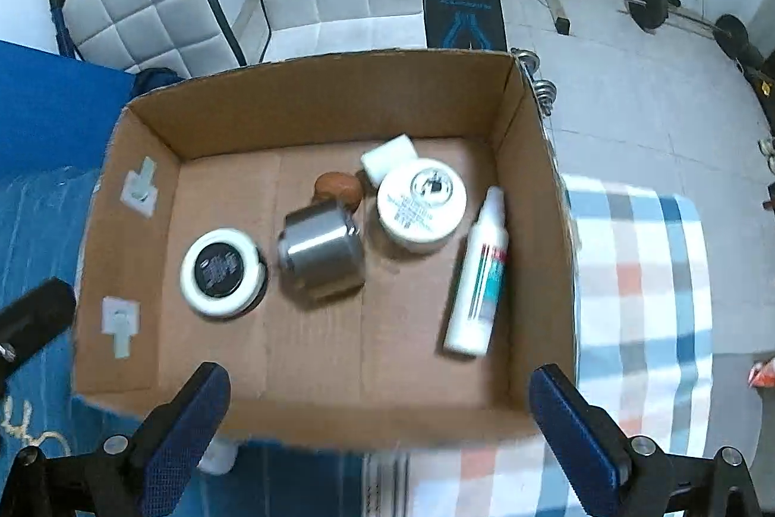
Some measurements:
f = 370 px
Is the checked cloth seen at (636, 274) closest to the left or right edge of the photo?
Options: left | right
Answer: right
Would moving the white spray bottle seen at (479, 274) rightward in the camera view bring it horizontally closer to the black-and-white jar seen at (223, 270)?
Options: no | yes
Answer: no
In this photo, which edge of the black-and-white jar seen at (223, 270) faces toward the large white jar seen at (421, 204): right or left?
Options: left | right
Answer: right
